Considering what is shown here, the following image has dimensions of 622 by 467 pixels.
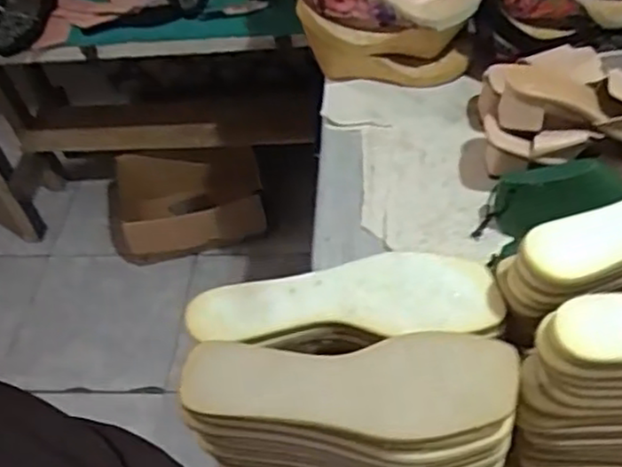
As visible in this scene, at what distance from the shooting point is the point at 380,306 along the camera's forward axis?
0.552 meters

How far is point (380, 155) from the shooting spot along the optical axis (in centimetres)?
93.6

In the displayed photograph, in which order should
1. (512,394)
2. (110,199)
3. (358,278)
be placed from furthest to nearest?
1. (110,199)
2. (358,278)
3. (512,394)

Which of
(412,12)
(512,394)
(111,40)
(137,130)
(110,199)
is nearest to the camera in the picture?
(512,394)

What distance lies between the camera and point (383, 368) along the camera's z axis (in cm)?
50.4

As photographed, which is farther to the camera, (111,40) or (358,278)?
(111,40)

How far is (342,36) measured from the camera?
0.971 m

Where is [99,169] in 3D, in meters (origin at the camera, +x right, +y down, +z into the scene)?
(-0.568, -0.173, 1.915)

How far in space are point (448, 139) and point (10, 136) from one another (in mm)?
1527

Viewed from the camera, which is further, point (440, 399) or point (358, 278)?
point (358, 278)

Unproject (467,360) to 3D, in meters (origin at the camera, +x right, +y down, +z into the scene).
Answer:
(0.113, 0.093, 0.502)

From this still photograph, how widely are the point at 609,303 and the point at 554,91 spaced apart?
0.377 metres

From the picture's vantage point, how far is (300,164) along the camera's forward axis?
5.782 feet

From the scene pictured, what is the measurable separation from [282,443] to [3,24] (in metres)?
1.123

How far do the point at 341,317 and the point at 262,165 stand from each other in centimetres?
127.7

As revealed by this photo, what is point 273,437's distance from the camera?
1.667ft

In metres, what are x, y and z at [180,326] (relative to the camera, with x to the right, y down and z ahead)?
(-0.306, 0.218, 1.662)

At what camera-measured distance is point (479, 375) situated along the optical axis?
1.616 feet

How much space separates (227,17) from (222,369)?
104.5 cm

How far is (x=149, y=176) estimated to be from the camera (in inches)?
74.73

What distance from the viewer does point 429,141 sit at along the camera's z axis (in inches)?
37.28

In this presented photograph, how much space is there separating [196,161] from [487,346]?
1.408m

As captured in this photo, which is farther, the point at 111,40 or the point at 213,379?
the point at 111,40
